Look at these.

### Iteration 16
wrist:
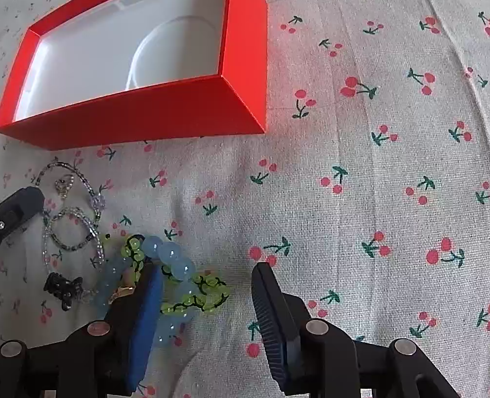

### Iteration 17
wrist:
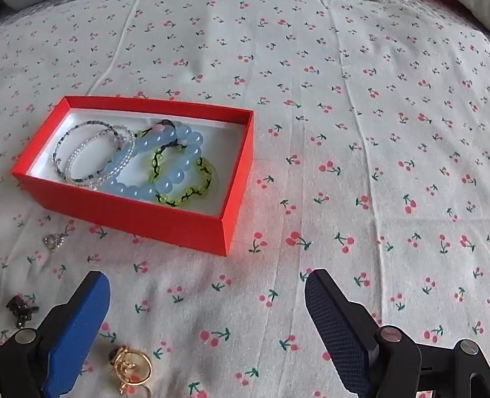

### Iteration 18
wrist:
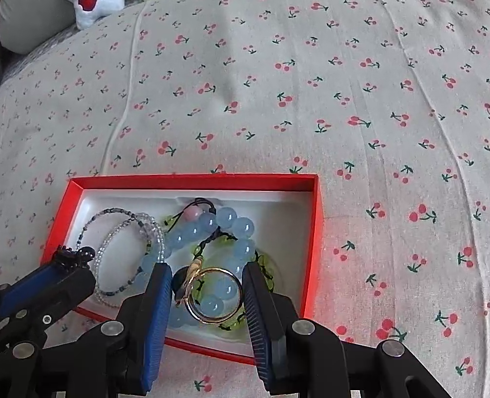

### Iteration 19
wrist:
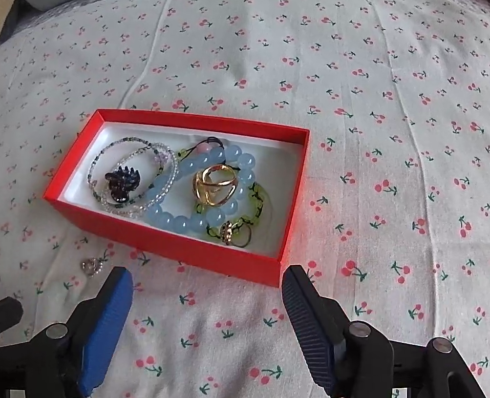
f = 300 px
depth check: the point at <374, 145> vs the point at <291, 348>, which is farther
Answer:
point at <374, 145>
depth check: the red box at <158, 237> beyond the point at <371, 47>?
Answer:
no
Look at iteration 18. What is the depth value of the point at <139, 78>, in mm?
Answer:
310
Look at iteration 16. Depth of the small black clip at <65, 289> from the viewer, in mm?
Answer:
161
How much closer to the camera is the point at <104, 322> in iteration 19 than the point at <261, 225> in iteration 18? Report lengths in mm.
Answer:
79
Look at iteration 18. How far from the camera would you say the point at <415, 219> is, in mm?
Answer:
170
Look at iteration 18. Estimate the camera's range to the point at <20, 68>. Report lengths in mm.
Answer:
563
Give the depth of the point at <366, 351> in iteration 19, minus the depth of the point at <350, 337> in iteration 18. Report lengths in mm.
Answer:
-82
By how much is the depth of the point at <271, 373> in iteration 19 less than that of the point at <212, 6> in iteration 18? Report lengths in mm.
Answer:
133
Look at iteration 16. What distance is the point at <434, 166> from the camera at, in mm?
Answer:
115
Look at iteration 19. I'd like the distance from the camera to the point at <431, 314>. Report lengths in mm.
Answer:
167
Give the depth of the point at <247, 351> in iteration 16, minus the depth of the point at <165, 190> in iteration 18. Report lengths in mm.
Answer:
-58
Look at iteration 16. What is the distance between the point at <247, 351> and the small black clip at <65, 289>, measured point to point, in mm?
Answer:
121
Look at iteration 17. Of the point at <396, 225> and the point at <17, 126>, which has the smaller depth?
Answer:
point at <396, 225>
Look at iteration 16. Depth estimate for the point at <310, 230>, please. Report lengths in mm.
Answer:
127
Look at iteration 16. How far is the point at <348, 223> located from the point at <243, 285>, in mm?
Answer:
55
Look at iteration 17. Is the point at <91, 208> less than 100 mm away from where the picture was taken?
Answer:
no
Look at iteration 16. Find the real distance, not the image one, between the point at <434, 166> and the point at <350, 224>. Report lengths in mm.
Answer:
48
